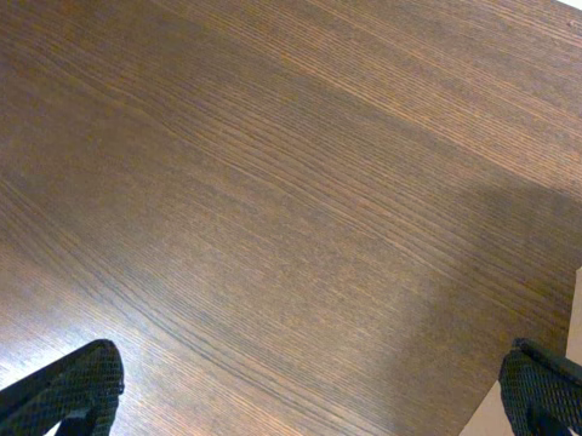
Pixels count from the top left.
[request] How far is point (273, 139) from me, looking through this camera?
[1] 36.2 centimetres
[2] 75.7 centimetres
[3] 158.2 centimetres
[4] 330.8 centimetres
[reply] 1
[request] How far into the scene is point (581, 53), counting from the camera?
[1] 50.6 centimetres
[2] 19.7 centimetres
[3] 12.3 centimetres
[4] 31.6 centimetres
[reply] 4
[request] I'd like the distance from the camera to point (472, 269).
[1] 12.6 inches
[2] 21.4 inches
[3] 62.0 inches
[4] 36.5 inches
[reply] 1
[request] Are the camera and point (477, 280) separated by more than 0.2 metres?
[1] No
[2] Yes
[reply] 2
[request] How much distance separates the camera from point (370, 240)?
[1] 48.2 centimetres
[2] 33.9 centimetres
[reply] 2
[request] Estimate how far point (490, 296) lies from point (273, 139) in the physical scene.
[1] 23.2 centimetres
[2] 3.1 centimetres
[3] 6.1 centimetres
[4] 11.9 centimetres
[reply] 1
